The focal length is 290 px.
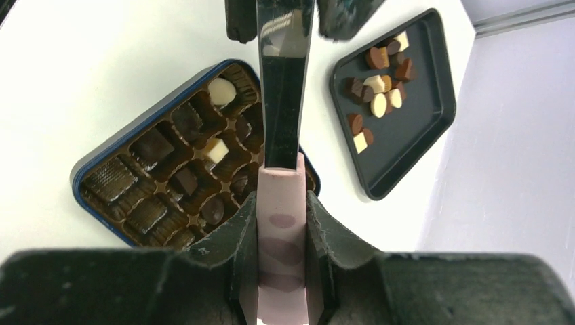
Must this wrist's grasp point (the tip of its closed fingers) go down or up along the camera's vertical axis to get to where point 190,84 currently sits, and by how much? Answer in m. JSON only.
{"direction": "up", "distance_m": 0.085}

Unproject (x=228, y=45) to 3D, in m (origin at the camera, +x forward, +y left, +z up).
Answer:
(0.325, 0.064, 0.132)

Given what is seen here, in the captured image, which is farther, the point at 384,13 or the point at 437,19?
the point at 437,19

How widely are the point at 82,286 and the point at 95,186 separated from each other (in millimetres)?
266

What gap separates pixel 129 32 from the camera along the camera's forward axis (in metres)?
0.265

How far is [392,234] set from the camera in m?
0.565

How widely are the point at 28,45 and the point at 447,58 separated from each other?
0.657 metres

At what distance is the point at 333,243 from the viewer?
8.1cm

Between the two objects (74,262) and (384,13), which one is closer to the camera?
(74,262)

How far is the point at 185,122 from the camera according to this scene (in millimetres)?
280

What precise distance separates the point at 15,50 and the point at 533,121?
0.782 metres

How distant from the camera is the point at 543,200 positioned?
0.520 meters

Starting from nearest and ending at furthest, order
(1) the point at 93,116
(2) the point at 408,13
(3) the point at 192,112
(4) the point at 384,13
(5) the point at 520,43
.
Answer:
(1) the point at 93,116 < (3) the point at 192,112 < (4) the point at 384,13 < (2) the point at 408,13 < (5) the point at 520,43

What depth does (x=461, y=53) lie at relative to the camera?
0.684 m

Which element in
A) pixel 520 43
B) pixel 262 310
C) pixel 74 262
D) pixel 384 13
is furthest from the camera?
pixel 520 43

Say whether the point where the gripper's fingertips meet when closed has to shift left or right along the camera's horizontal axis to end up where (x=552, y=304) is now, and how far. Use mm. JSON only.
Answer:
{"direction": "right", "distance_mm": 30}

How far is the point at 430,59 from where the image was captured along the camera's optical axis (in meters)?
0.597

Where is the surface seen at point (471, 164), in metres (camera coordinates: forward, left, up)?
(0.628, -0.400, -0.003)

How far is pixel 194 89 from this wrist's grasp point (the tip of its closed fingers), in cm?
15.2

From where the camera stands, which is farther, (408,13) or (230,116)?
(408,13)

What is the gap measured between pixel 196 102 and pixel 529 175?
613mm

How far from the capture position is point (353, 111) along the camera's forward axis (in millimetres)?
462

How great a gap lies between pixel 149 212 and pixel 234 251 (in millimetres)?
241

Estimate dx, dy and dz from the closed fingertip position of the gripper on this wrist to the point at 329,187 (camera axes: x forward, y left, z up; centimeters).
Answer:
(29.6, -6.8, -2.0)

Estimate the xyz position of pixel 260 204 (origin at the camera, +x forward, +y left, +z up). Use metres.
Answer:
(0.111, 0.010, -0.016)

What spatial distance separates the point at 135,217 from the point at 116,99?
4.33 inches

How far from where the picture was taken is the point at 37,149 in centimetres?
23.3
